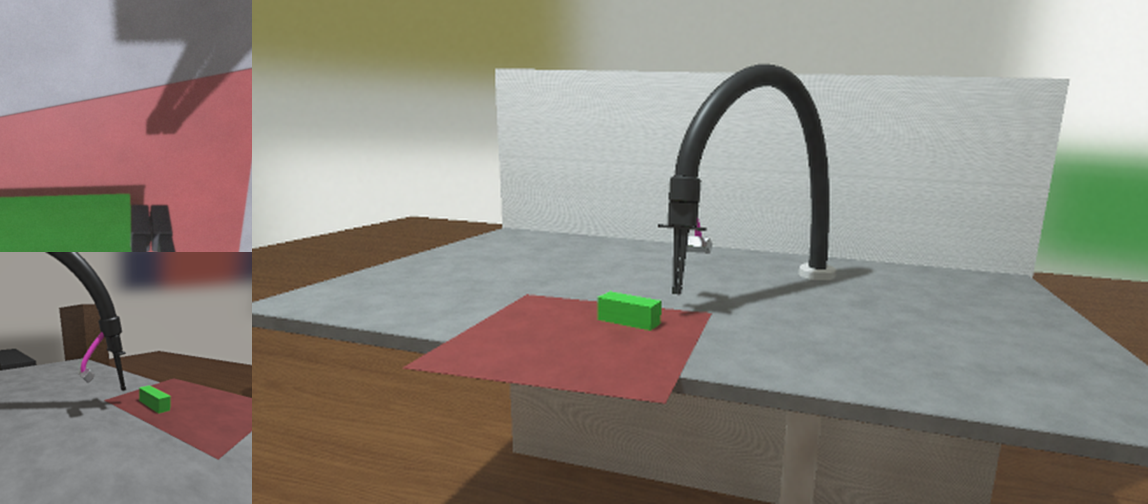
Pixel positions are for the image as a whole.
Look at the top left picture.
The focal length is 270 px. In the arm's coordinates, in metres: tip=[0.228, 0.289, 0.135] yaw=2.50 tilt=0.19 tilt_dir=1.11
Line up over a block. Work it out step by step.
Block: pixel (39, 236)
Spot straight below the gripper: (141, 141)
Gap right in the picture ~ -0.061 m
Gap up in the picture ~ -0.050 m
Picture right, in the arm's axes = (cos(yaw), sin(yaw)) = (cos(2.50), sin(2.50)) = (-0.801, 0.598)
Picture up, in the arm's axes = (-sin(yaw), cos(yaw)) = (-0.598, -0.801)
Move = gap right * picture right + gap up * picture up = -0.061 * (-0.801, 0.598) + (-0.050) * (-0.598, -0.801) = (0.079, 0.004) m
New position = tip + move = (0.228, 0.289) + (0.079, 0.004) = (0.307, 0.293) m
Length of the move = sqrt(0.079**2 + 0.004**2) = 0.079 m
Already lined up (within 0.02 m)? 0.079 >= 0.02, so no
